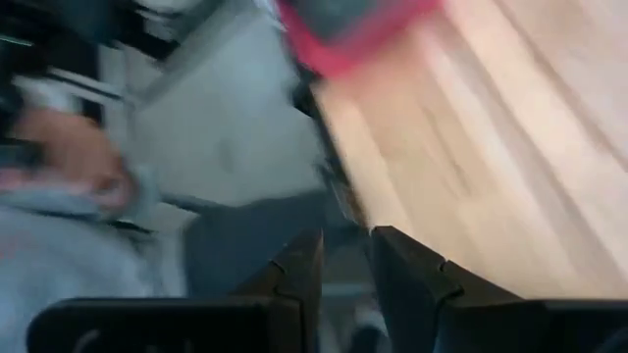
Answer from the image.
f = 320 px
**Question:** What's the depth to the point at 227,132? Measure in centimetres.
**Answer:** ~168.3 centimetres.

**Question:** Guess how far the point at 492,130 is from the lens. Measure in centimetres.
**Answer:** ~32.0 centimetres.

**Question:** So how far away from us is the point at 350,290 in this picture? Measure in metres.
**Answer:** ~0.365 metres.

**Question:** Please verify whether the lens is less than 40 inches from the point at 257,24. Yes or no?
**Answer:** No.

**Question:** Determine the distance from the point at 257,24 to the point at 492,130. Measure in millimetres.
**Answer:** ~1693 millimetres.

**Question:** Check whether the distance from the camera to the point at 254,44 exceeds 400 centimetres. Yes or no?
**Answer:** No.

